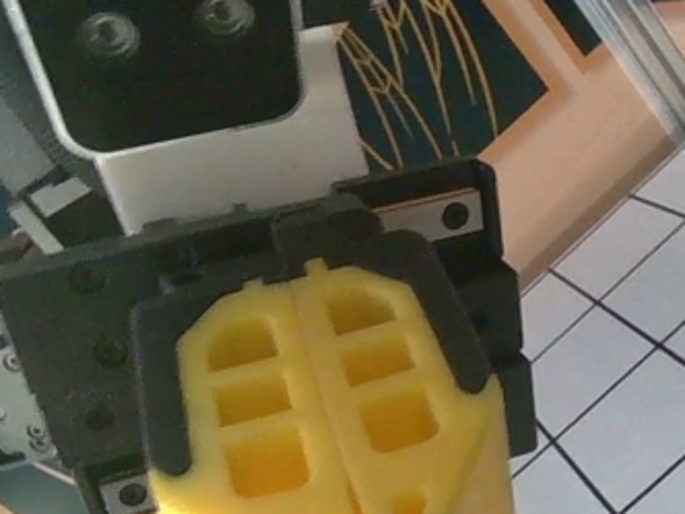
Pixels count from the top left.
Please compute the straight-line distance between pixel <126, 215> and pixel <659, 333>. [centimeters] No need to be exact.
Roughly 49 centimeters.

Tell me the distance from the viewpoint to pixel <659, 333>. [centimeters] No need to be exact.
57 centimeters or so.

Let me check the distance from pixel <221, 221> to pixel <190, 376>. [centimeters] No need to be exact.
Somewhere around 4 centimeters.

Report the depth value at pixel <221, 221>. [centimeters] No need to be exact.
The depth is 15 centimeters.

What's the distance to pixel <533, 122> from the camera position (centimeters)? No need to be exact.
About 78 centimeters.

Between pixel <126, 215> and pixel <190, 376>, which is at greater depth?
Pixel <126, 215> is deeper.

